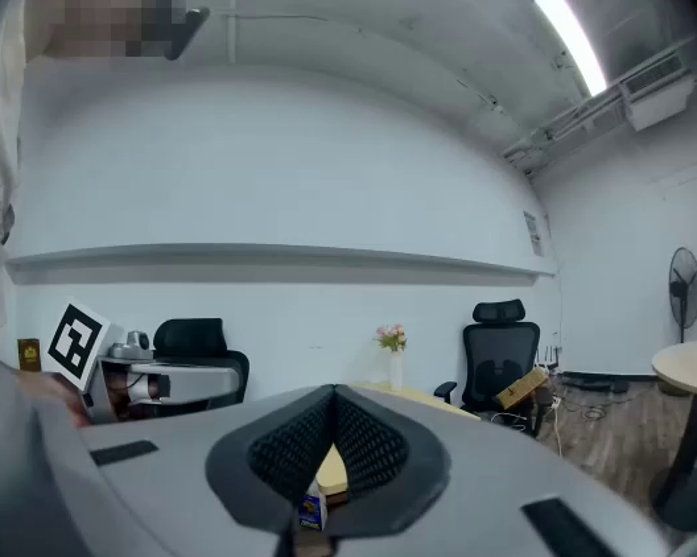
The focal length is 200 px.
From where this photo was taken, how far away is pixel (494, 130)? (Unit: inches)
71 in
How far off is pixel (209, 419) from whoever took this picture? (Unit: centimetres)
6 cm
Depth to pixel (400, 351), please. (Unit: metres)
1.01 m
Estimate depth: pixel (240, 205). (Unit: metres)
0.87 m
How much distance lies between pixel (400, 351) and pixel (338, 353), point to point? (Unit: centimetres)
34 cm
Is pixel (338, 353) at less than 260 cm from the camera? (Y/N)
Y
